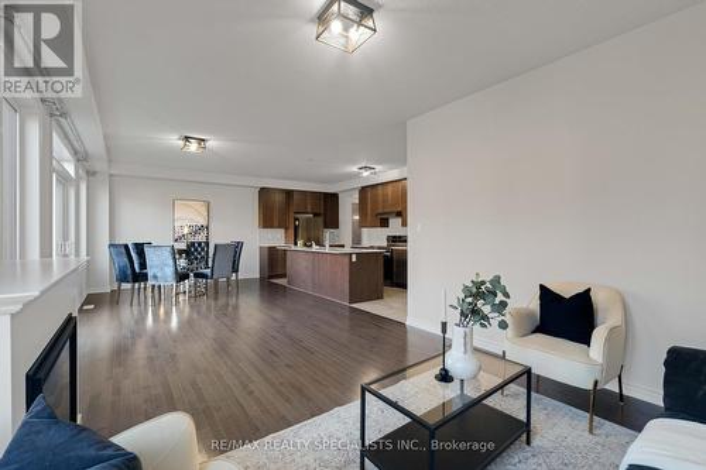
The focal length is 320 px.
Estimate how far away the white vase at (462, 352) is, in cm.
175.0
